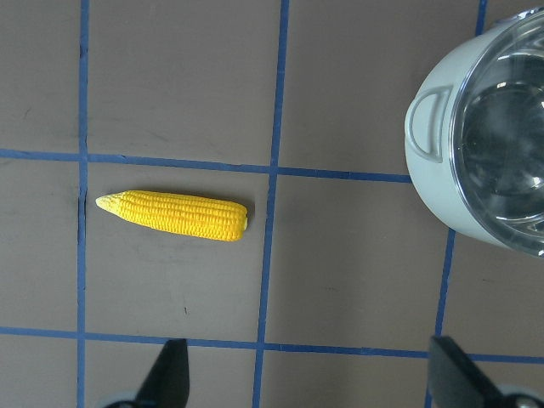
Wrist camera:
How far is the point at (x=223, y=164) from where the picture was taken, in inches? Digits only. 19.7
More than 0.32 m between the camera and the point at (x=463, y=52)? Yes
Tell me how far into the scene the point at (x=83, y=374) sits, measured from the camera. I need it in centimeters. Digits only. 53.3
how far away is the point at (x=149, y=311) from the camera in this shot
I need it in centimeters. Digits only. 52.4
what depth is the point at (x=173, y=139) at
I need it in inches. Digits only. 19.5
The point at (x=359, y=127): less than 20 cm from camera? No
